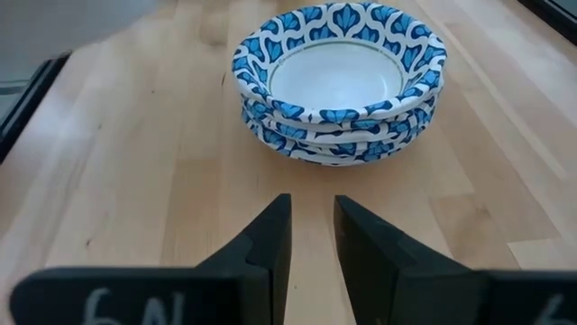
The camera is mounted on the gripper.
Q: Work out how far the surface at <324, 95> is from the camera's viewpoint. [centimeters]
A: Around 29.3 cm.
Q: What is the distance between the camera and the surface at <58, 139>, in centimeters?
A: About 33.1 cm from the camera.
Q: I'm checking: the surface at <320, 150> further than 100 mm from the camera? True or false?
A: true
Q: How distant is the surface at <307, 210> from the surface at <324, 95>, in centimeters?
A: Just about 11.6 cm.
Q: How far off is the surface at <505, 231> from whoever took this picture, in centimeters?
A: I'd estimate 24.4 cm.
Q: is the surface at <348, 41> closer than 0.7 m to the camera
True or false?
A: true
